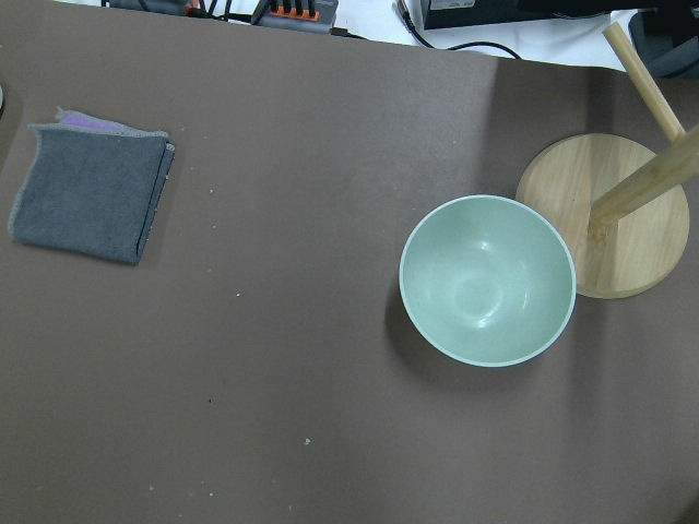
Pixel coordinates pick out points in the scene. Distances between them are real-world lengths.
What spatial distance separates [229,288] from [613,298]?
1.095 ft

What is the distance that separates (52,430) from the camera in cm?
42.5

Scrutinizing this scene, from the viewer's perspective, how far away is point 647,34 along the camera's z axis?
0.595 meters

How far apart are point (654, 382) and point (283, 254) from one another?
33.3cm

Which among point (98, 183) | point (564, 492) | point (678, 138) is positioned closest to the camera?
point (678, 138)

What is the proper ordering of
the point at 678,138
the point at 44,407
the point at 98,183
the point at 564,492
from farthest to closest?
1. the point at 98,183
2. the point at 44,407
3. the point at 564,492
4. the point at 678,138

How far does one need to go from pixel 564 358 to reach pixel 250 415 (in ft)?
0.879

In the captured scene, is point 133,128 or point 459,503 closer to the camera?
point 459,503

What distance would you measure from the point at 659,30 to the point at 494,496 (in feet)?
1.826

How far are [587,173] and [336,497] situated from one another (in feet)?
1.152

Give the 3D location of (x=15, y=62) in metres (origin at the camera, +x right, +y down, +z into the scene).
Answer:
(-0.337, -0.199, 0.505)

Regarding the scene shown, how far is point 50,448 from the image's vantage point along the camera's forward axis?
1.385 ft

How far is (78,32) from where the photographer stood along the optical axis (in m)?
0.511

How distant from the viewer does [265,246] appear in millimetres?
456

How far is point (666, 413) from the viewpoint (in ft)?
1.358

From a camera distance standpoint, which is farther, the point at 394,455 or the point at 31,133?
the point at 31,133

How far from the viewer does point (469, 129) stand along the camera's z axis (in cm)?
47.5

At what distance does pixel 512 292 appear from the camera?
1.393 feet

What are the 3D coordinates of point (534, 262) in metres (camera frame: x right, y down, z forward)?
(0.150, 0.002, 0.412)

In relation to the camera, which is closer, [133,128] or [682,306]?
[682,306]

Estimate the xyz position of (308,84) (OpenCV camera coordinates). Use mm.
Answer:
(-41, -171, 490)

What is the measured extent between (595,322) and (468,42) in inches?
14.48

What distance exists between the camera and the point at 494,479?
1.334 ft
